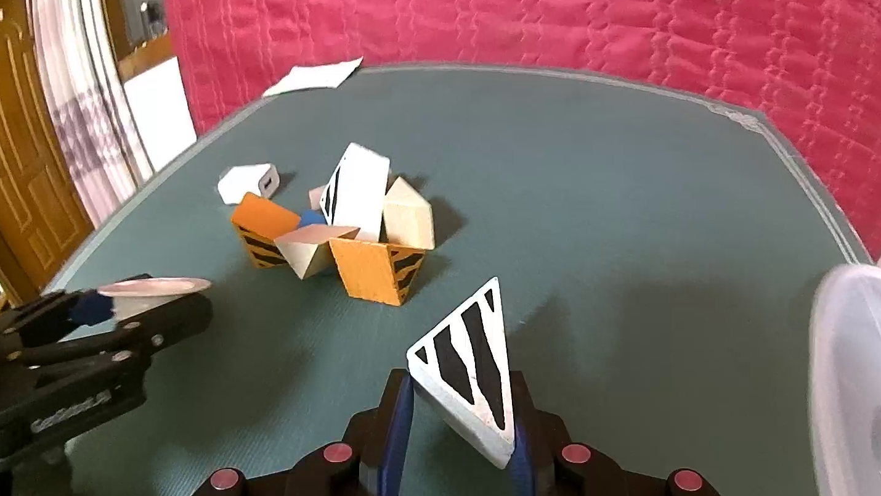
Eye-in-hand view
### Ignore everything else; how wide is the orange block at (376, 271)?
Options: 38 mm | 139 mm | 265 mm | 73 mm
38 mm

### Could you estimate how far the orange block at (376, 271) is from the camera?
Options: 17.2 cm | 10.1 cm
17.2 cm

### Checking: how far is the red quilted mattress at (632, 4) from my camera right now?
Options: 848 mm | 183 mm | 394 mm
394 mm

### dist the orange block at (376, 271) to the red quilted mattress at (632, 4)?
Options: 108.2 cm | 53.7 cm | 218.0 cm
53.7 cm

